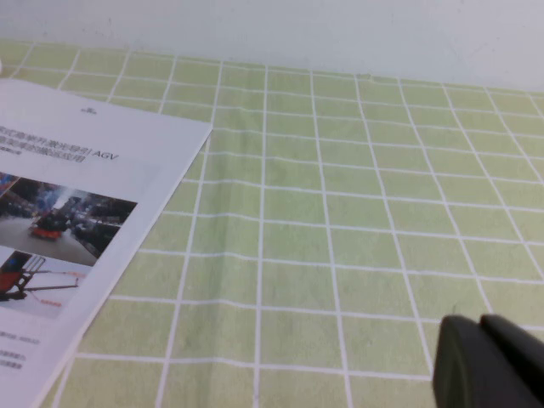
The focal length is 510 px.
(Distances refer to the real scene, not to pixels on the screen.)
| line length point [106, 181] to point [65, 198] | 3cm |
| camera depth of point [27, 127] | 43cm |
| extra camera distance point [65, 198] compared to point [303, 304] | 5cm |
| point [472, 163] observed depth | 46cm |
